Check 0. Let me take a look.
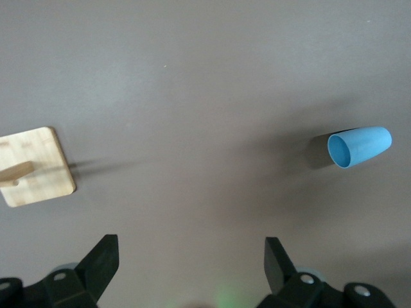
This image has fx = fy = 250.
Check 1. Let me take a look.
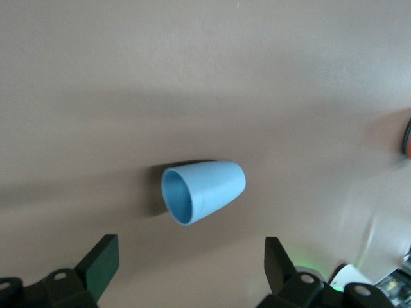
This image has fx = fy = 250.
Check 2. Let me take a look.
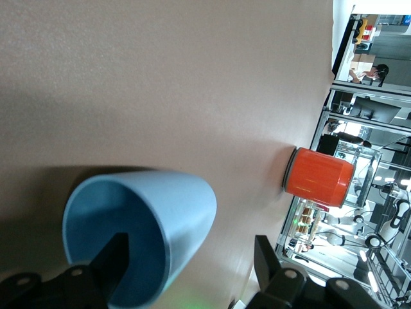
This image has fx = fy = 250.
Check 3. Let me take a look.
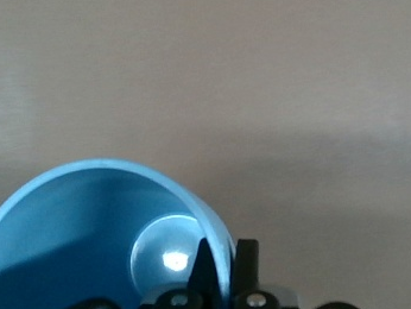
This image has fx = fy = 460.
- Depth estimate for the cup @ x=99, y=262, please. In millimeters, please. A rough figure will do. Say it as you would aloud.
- One hundred ninety-two millimetres.
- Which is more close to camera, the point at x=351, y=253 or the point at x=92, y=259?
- The point at x=92, y=259.
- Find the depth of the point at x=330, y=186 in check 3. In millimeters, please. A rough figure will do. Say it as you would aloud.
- Two hundred ninety-six millimetres.
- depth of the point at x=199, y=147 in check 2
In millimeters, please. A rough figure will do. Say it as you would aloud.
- Two hundred ninety millimetres.
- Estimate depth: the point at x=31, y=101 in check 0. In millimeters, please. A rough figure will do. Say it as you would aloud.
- Five hundred twenty-seven millimetres.
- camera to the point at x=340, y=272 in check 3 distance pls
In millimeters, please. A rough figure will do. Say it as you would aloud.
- Three hundred millimetres.
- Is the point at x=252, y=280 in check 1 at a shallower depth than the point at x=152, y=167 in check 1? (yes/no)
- No.
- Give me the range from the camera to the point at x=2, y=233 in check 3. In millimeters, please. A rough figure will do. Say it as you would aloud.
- One hundred fifty-one millimetres.
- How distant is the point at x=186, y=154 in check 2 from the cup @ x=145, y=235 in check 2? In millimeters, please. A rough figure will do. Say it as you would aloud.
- Ninety-eight millimetres.
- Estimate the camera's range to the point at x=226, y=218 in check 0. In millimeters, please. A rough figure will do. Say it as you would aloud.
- Six hundred fifteen millimetres.
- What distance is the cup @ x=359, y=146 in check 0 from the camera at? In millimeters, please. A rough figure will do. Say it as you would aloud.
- Five hundred five millimetres.
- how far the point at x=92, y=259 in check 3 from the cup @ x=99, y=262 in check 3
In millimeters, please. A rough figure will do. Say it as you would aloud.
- Four millimetres.
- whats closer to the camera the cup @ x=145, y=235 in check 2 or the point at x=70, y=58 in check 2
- The point at x=70, y=58 in check 2.
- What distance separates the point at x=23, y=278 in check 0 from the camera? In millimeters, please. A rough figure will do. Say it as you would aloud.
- Six hundred thirty-six millimetres.
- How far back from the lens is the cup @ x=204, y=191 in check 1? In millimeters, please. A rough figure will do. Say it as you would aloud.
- Three hundred fourteen millimetres.
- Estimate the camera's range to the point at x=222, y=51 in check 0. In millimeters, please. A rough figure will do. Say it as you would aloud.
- Five hundred sixteen millimetres.
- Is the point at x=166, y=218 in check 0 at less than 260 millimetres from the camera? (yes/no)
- No.
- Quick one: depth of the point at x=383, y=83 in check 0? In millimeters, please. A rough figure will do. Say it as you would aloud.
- Five hundred forty-seven millimetres.
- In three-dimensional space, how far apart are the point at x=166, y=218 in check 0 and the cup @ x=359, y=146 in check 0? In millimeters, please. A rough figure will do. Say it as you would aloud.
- Four hundred fifty-eight millimetres.
